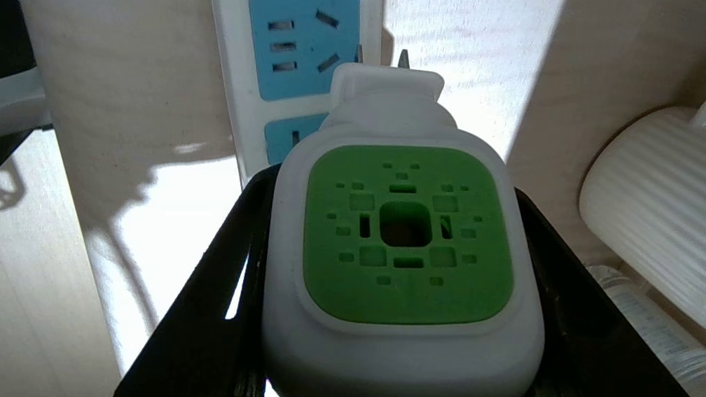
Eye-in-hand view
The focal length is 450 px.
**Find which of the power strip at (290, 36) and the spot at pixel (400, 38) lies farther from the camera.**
spot at pixel (400, 38)

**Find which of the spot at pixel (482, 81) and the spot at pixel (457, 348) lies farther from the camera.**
spot at pixel (482, 81)

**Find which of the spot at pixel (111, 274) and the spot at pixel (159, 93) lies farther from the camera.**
spot at pixel (111, 274)

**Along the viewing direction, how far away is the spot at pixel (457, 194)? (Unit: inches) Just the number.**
3.4

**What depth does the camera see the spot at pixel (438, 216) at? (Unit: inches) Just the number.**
3.2

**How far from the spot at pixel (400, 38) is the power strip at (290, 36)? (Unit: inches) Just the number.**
2.0

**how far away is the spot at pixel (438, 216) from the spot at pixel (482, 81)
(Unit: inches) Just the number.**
5.7

